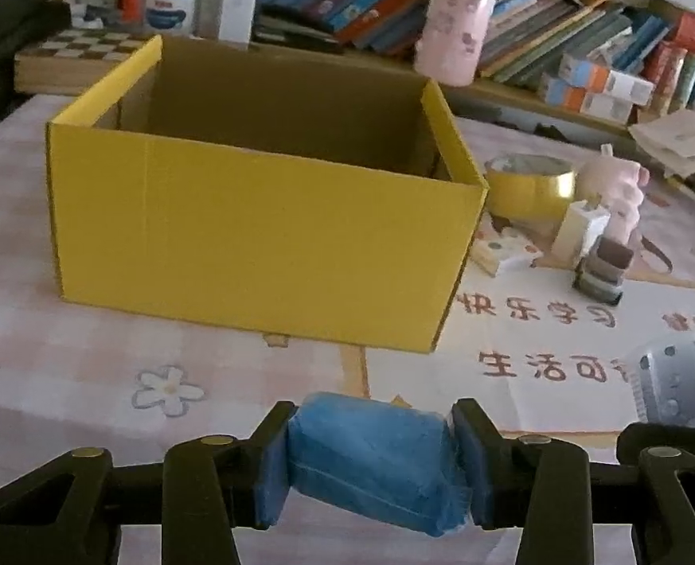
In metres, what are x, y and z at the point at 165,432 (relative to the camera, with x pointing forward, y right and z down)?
(0.282, -0.092, 0.075)

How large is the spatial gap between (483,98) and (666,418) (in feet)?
2.28

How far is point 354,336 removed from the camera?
1.178ft

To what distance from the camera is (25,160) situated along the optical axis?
0.47 meters

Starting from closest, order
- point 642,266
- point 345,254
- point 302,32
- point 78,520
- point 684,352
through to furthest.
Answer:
point 78,520
point 684,352
point 345,254
point 642,266
point 302,32

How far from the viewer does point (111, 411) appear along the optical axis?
285mm

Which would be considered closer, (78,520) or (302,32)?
(78,520)

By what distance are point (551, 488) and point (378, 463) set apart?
0.150ft

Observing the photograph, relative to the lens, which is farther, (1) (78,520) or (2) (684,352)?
(2) (684,352)

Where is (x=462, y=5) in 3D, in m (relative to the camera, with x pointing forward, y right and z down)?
(0.707, 0.146, -0.363)

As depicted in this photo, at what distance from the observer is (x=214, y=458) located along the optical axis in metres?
0.10

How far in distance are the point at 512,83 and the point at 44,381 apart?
0.78 metres

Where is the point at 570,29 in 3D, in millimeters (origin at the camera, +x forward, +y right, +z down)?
(797, 334, -383)

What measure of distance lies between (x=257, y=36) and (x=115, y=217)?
54.0 centimetres

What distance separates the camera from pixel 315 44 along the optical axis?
0.78 metres

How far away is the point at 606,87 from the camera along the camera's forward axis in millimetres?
792

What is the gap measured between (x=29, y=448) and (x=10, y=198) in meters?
0.23

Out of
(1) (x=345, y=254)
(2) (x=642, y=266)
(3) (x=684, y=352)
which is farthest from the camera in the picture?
(2) (x=642, y=266)

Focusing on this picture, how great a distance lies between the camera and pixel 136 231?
12.27 inches

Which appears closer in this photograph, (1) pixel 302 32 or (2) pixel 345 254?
(2) pixel 345 254

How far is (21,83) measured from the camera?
58.4cm

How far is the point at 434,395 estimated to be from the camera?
0.34m

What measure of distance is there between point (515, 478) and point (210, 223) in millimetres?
245
